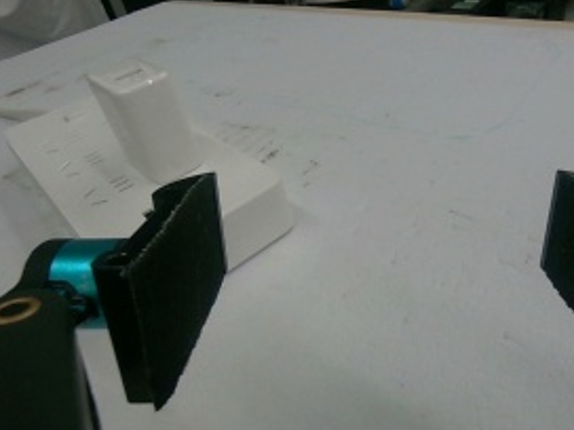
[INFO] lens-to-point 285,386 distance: 166 millimeters
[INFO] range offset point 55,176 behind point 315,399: 110 millimeters
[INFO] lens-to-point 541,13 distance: 1442 millimeters
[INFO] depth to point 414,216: 223 millimeters
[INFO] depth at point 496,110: 286 millimeters
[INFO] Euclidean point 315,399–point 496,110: 224 millimeters
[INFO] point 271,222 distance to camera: 223 millimeters
